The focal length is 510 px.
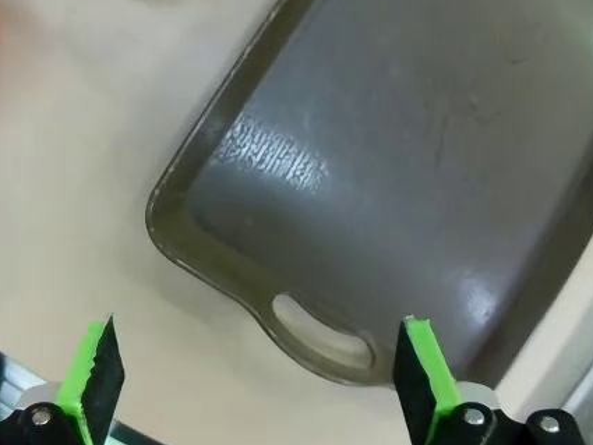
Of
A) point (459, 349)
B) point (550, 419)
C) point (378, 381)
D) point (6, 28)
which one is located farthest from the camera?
point (459, 349)

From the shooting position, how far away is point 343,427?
364 mm

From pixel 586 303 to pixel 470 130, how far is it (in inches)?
8.01

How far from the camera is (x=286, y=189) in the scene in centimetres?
31.5

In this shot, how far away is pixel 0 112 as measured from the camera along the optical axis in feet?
0.893

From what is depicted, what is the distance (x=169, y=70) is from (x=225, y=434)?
10.05 inches

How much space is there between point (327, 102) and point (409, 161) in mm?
67

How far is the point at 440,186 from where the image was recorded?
0.334 metres

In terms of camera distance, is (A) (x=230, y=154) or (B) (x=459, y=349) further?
(B) (x=459, y=349)

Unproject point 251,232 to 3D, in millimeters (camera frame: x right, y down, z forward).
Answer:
(-28, 6, 317)

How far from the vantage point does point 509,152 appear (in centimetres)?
33.9

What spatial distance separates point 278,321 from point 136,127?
0.486 feet

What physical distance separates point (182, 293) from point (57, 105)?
14.3cm

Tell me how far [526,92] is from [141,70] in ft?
0.871

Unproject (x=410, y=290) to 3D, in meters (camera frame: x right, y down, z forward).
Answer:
(0.080, 0.048, 0.346)

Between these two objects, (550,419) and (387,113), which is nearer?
(550,419)

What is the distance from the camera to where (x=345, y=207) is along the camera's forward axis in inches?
12.78

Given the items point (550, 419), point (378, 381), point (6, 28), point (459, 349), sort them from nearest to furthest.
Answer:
1. point (550, 419)
2. point (6, 28)
3. point (378, 381)
4. point (459, 349)

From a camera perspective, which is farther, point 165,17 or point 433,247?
point 433,247

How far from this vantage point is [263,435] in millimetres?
352

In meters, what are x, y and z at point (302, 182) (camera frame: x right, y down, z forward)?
(0.004, -0.025, 0.316)

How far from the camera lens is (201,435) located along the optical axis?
342 millimetres

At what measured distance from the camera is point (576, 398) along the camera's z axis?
63.86 inches
